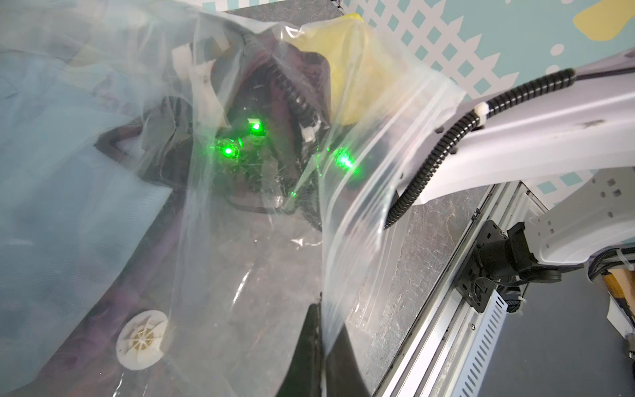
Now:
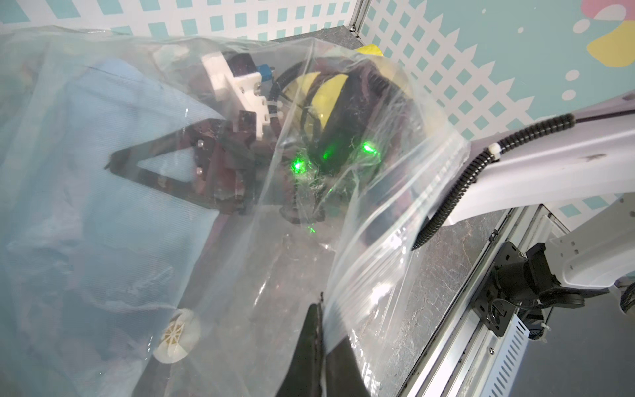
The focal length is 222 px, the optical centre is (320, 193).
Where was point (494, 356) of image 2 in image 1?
[475, 331]
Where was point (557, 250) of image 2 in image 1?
[535, 229]
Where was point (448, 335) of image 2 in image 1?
[432, 315]
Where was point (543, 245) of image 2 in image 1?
[522, 224]
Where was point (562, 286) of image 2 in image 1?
[539, 263]
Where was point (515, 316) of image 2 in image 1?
[495, 291]
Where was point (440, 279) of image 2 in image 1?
[424, 261]
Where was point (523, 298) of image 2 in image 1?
[502, 274]
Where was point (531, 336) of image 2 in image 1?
[509, 310]
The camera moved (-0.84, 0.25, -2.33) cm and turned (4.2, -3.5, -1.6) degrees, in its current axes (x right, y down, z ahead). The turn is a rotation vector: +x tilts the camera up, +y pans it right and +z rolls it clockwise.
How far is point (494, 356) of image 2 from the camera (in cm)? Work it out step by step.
In image 1: (475, 331)
Lens distortion: small, but non-square pixels can throw off triangulation
Depth ≈ 38.5 cm
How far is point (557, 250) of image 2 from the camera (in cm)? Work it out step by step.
In image 1: (535, 229)
Lens distortion: small
Without the rotation = (535, 229) rotated by (-4.2, 3.5, 1.6) degrees = (565, 256)
Shift in x = 565 - 557 = 8 px, too small to triangulate
Depth ≈ 34.4 cm
